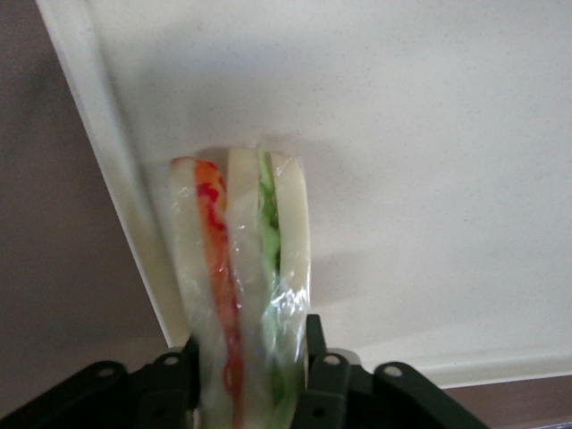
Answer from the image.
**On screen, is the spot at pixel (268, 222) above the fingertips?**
Yes

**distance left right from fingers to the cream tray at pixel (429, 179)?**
Right: 7.9 centimetres

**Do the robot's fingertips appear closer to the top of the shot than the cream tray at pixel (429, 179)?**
No

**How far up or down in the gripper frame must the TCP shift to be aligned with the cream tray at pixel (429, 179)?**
Up: 7.0 centimetres

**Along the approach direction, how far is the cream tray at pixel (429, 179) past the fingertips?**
1.2 centimetres

